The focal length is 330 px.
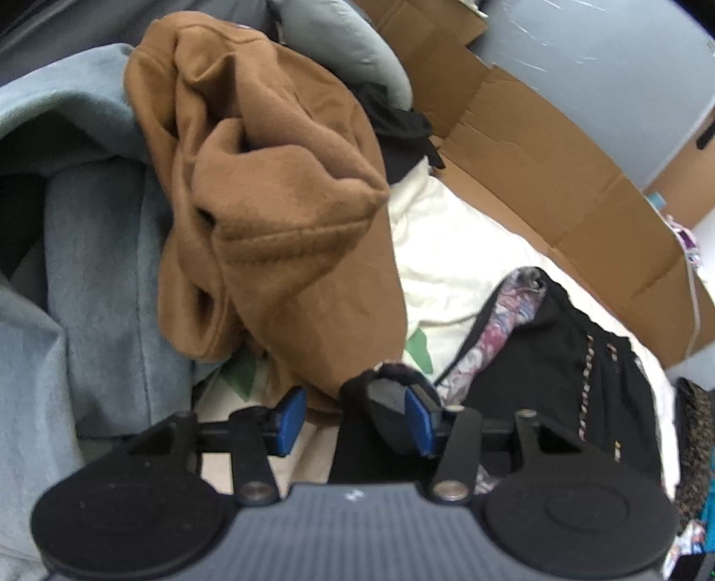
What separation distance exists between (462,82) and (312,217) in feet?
1.86

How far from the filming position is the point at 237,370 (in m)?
0.22

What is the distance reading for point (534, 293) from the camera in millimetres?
344

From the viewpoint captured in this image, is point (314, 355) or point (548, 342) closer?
point (314, 355)

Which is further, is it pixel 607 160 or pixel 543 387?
pixel 607 160

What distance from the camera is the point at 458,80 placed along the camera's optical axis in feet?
1.48

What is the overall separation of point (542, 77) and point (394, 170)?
375 mm

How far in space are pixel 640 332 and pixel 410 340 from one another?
62.8 cm

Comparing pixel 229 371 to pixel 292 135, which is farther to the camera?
pixel 229 371

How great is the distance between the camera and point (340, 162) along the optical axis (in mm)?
96

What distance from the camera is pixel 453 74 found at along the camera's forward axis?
0.44 metres

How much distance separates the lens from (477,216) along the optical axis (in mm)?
455

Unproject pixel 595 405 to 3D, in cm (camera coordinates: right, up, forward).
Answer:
(32.1, -11.6, 34.7)

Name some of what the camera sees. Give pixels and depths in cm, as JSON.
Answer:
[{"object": "crumpled brown garment", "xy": [277, 201], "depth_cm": 8.2}, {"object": "grey-blue garment", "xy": [90, 267], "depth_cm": 11.7}, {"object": "cream sheet", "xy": [455, 250], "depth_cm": 39.3}, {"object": "grey pillow", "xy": [339, 40], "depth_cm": 27.0}]

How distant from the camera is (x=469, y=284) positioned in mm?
375

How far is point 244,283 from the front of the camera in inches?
3.56

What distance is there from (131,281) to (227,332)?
0.238 feet

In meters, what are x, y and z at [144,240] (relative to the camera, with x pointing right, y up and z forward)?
(-0.107, 0.040, 0.144)
